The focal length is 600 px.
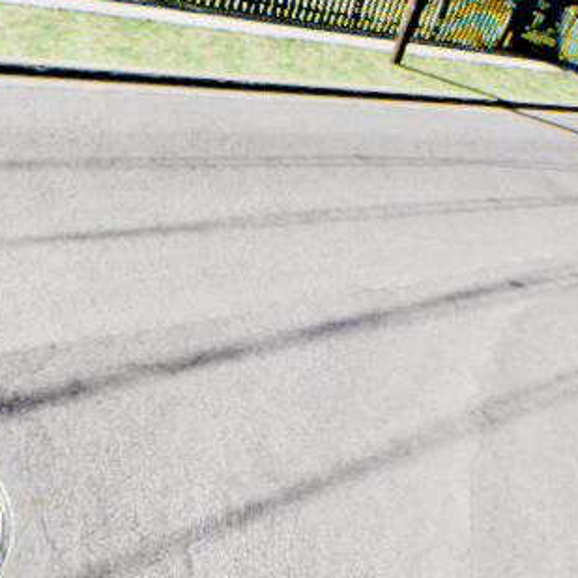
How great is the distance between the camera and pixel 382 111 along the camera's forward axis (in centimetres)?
970

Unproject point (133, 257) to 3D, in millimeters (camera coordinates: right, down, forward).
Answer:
(-1216, -218, 4699)

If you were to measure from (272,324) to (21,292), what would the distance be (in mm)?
1755

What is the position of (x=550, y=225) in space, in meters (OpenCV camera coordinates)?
(3.26, -0.73, 7.75)

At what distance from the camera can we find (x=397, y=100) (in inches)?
410

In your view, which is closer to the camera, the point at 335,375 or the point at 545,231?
the point at 335,375

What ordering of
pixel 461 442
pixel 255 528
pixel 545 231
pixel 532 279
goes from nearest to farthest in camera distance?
1. pixel 255 528
2. pixel 461 442
3. pixel 532 279
4. pixel 545 231

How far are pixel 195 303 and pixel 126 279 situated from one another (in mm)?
542

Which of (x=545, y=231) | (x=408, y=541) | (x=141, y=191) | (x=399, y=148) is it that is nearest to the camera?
(x=408, y=541)

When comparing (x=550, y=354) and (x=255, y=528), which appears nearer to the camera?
(x=255, y=528)

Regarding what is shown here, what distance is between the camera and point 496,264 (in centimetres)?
639

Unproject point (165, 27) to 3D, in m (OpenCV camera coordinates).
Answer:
(-1.89, -3.86, 9.61)

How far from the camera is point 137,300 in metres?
4.28

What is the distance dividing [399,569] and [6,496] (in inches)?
80.4

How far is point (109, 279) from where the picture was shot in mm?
4388

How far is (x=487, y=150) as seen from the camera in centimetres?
957

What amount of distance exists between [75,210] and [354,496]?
3270 mm

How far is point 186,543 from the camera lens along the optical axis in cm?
282

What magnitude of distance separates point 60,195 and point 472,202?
15.9 feet

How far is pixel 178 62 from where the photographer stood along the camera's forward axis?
844cm

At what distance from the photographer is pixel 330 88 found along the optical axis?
9.51m

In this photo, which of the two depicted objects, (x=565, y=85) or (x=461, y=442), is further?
(x=565, y=85)

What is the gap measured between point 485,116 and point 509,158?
74.1 inches
